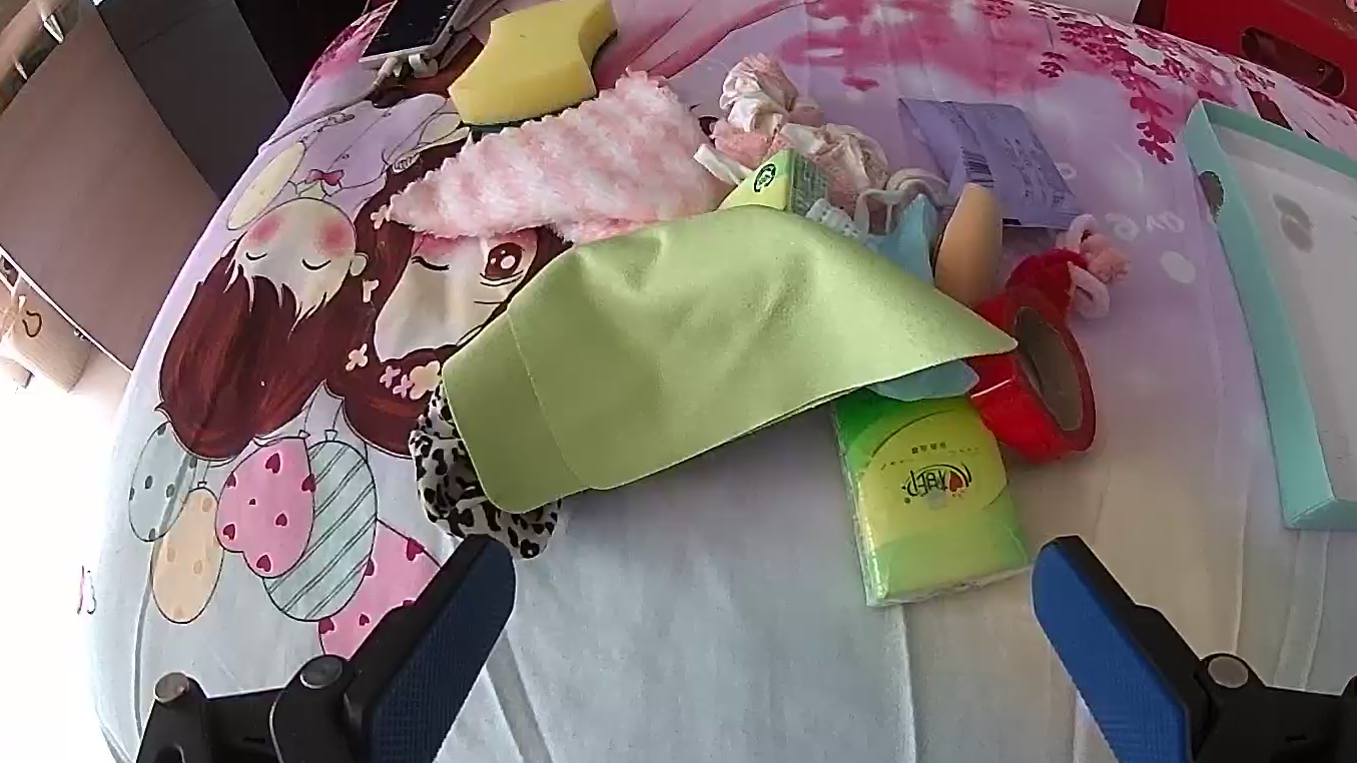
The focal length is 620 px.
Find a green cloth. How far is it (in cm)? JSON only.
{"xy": [647, 347], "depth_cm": 17.4}
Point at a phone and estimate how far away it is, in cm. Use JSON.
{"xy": [419, 22], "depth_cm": 32.5}
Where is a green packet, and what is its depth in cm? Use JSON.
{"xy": [924, 474], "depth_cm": 17.0}
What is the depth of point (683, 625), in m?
0.17
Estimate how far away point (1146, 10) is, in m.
0.42
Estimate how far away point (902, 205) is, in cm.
22.5
